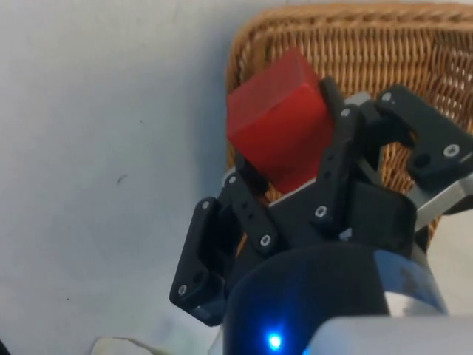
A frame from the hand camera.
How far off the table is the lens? ~33.6 cm
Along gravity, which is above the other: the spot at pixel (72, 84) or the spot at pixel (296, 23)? the spot at pixel (296, 23)
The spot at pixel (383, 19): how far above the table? ~6.1 cm
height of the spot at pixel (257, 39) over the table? ~6.5 cm
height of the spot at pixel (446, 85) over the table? ~2.4 cm
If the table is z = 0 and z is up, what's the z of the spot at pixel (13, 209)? ~0.0 cm
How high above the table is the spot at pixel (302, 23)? ~6.1 cm
